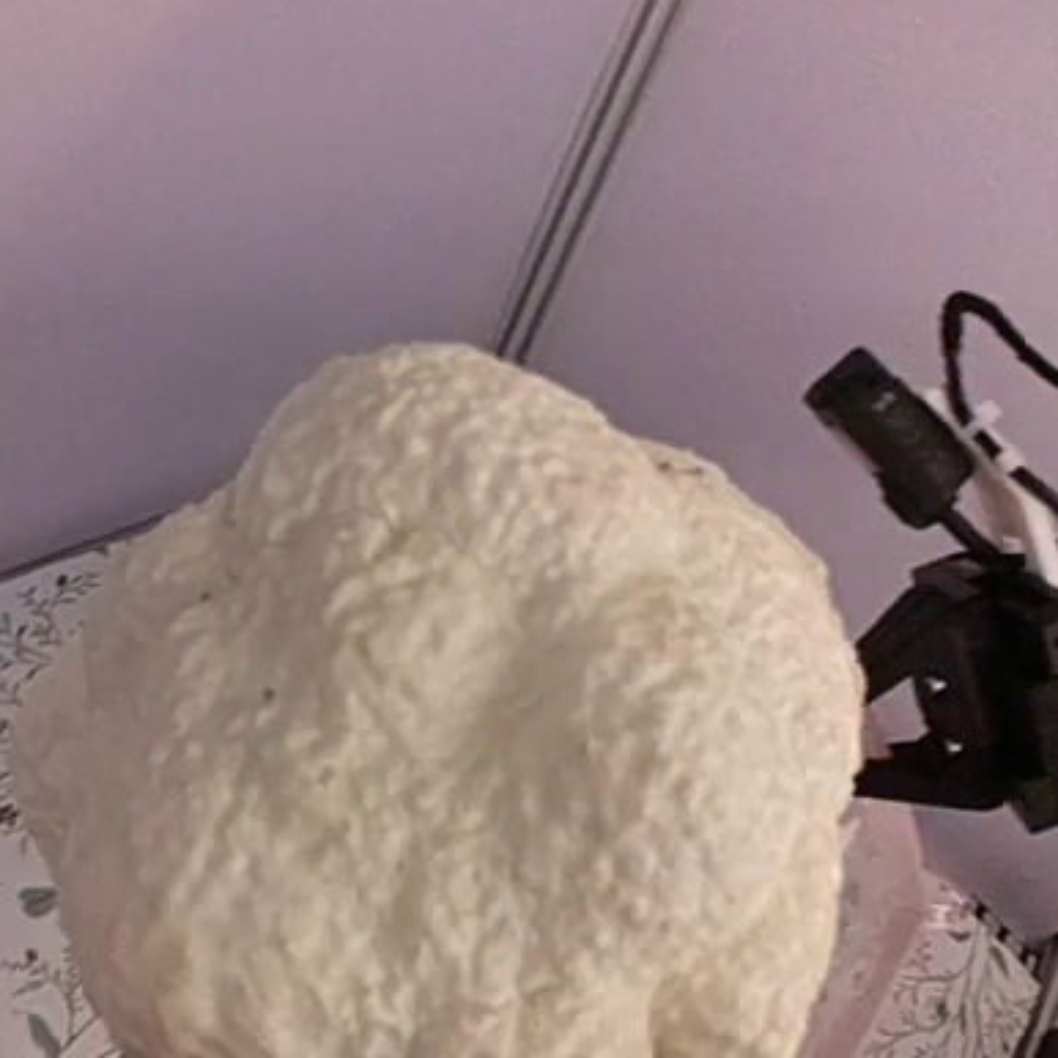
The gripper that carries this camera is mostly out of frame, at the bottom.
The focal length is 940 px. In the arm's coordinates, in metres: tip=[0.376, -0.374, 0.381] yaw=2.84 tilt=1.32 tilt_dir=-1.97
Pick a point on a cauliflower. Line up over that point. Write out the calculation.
Cauliflower: pixel (439, 755)
Going straight down, the gripper lands at: (449, 1036)
Error right in the image ≈ -0.016 m
Error up in the image ≈ 0.005 m
Image right, in the arm's axes = (cos(yaw), sin(yaw)) = (cos(2.84), sin(2.84)) = (-0.955, 0.297)
Image up, in the arm's axes = (-sin(yaw), cos(yaw)) = (-0.297, -0.955)
Move = error right · image right + error up · image up = -0.016 · (-0.955, 0.297) + 0.005 · (-0.297, -0.955) = (0.014, -0.010) m
New position = tip + move = (0.376, -0.374) + (0.014, -0.010) = (0.390, -0.384) m
Distance to move = √(0.014² + (-0.010)²) = 0.017 m
Lined up before the move (within 0.02 m)? 0.017 < 0.02, so yes
